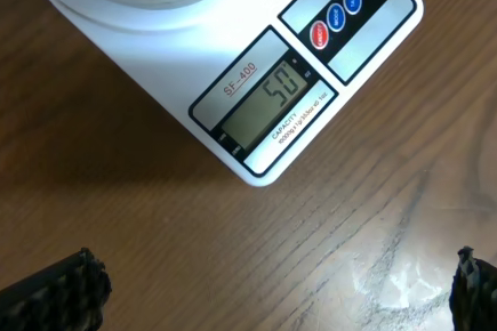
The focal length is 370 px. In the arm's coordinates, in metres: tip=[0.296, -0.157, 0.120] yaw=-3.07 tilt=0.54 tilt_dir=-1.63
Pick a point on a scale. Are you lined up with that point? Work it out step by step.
Scale: pixel (291, 90)
Where the gripper would land: (265, 221)
Offset right in the picture ≈ 0.013 m
Offset up in the picture ≈ 0.075 m
Picture right, in the arm's axes = (cos(yaw), sin(yaw)) = (cos(-3.07), sin(-3.07)) = (-0.997, -0.072)
Picture up, in the arm's axes = (-sin(yaw), cos(yaw)) = (0.072, -0.997)
Move = offset right * picture right + offset up * picture up = 0.013 * (-0.997, -0.072) + 0.075 * (0.072, -0.997) = (-0.008, -0.076) m
New position = tip + move = (0.296, -0.157) + (-0.008, -0.076) = (0.288, -0.233) m
Length of the move = sqrt((-0.008)^2 + (-0.076)^2) = 0.076 m
Lined up (within 0.02 m)? 0.076 >= 0.02, so no
